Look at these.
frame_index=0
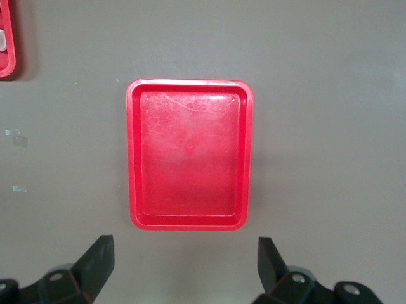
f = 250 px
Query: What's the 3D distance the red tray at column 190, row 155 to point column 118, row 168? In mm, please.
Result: ~170 mm
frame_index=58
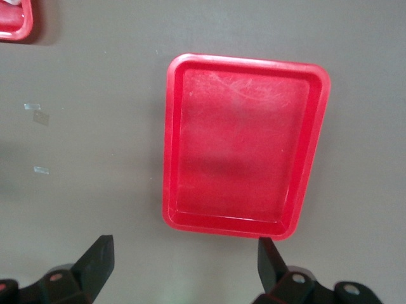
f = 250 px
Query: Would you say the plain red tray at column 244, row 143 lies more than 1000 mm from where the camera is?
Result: no
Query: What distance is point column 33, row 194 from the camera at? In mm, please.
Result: It's 528 mm away.
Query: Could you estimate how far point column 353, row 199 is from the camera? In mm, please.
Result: Point column 353, row 199 sits about 479 mm away.
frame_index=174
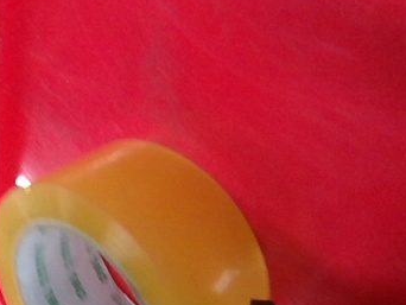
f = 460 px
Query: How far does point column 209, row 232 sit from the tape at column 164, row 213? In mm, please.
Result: 18 mm
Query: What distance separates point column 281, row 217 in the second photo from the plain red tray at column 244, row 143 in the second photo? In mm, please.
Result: Roughly 176 mm in a straight line.
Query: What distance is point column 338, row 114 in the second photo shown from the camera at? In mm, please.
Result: Maybe 430 mm.
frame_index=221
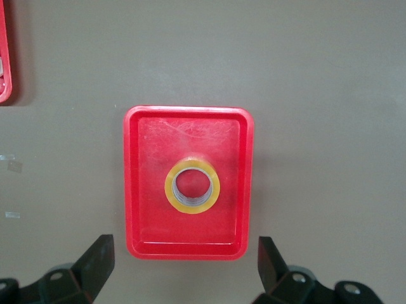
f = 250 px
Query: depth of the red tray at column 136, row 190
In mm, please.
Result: Depth: 535 mm.
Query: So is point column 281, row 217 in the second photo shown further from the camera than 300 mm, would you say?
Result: yes
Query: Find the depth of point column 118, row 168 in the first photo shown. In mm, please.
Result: Around 561 mm.
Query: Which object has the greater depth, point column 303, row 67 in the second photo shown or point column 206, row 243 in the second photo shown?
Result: It would be point column 206, row 243 in the second photo shown.
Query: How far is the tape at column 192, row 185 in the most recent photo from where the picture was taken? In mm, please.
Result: 544 mm or so.
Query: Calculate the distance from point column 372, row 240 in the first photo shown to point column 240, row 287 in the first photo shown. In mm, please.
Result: Just about 347 mm.
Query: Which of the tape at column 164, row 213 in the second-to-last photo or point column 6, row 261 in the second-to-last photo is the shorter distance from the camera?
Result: The tape at column 164, row 213 in the second-to-last photo sits closer.
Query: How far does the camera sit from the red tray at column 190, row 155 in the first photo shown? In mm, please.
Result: Roughly 557 mm.
